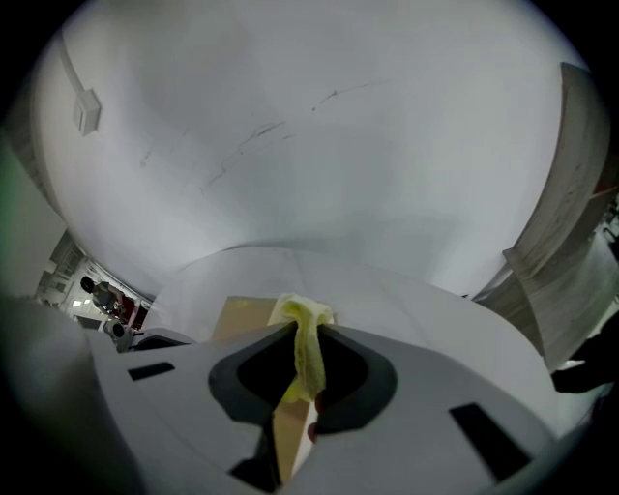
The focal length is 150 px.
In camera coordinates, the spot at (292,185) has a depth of twenty-four centimetres.
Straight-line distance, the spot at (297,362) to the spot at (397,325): ten centimetres.
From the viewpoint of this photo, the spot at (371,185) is twenty-two centimetres away.
